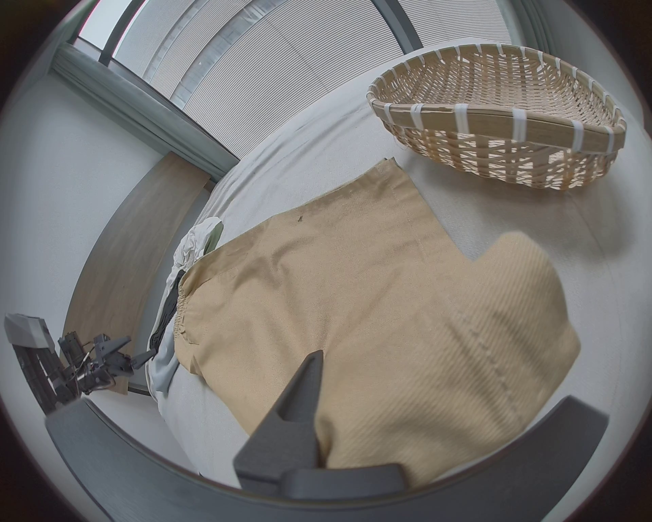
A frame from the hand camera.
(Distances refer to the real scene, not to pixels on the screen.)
the spot at pixel x=331, y=289 to the spot at pixel x=444, y=246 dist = 10 cm.
the spot at pixel x=275, y=279 z-depth = 20 cm.
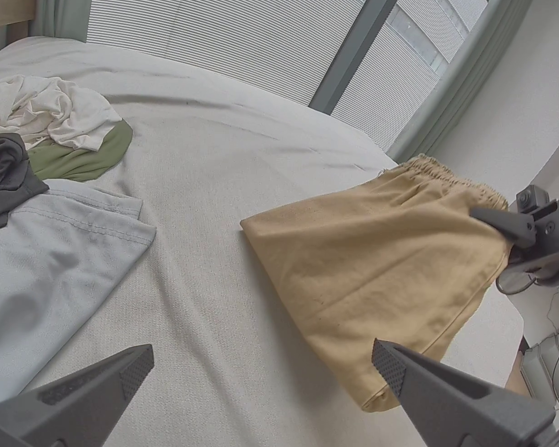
the spot at pixel x=142, y=404 to the spot at pixel x=230, y=290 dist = 14 cm.
the spot at pixel x=289, y=144 z-depth = 61 cm.
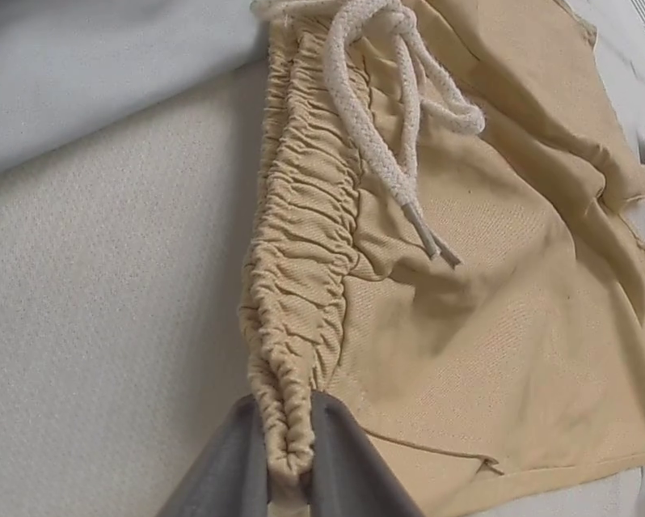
the spot at pixel x=48, y=64 to the spot at pixel x=494, y=492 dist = 25 cm.
the spot at pixel x=372, y=269 z-depth = 12 cm.
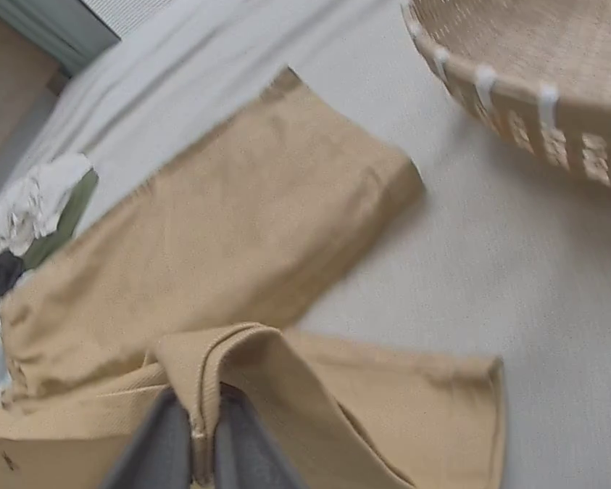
the spot at pixel x=127, y=155 to the spot at pixel x=485, y=212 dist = 49 cm.
the spot at pixel x=449, y=171 z-depth = 24 cm.
